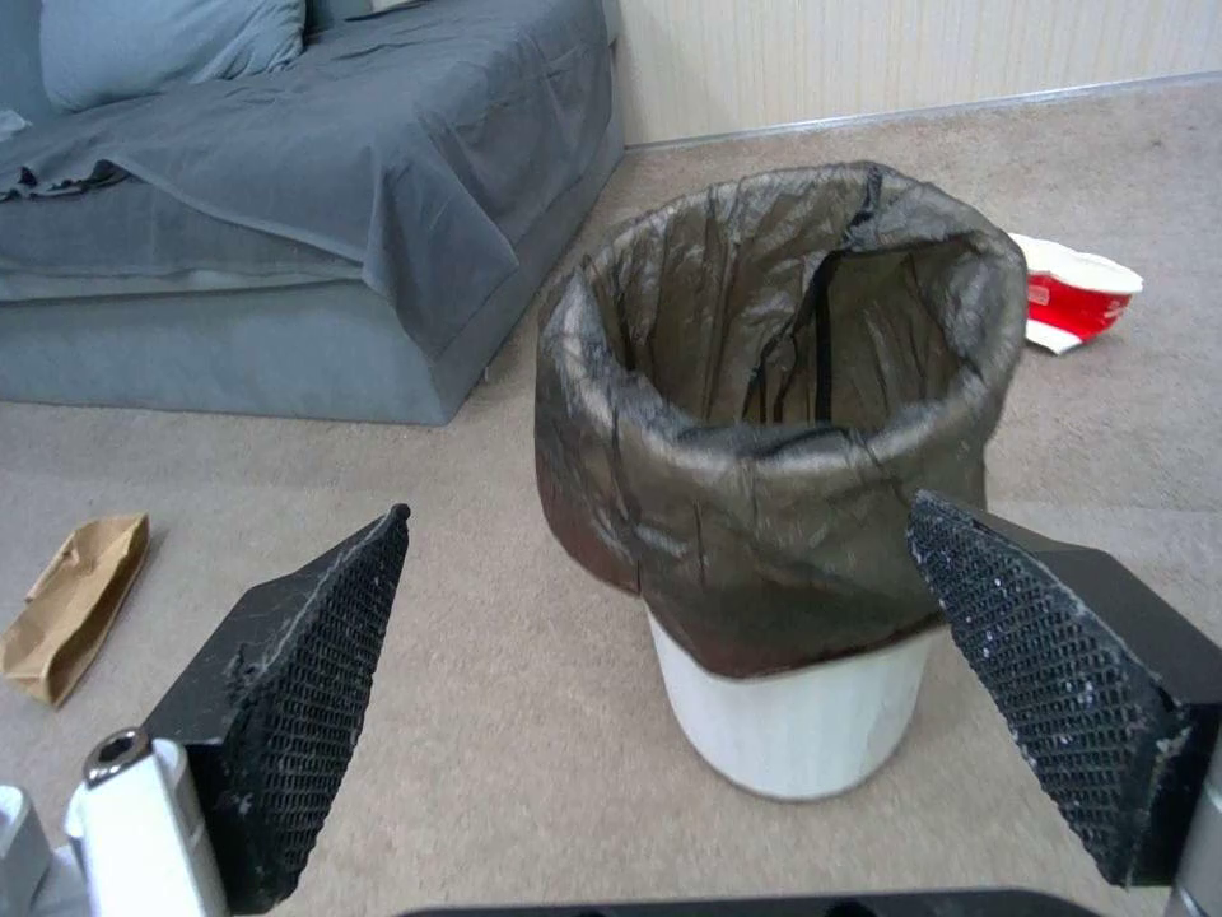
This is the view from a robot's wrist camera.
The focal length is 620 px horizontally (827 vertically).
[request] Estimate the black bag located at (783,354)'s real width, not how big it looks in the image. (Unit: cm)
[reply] 24.0 centimetres.
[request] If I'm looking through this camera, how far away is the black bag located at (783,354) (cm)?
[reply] 51.7 centimetres.
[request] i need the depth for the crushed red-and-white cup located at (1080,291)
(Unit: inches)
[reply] 26.1 inches.
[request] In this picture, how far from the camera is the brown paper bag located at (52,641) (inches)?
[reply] 27.6 inches.
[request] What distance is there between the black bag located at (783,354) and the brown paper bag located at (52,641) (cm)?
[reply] 83.4 centimetres.
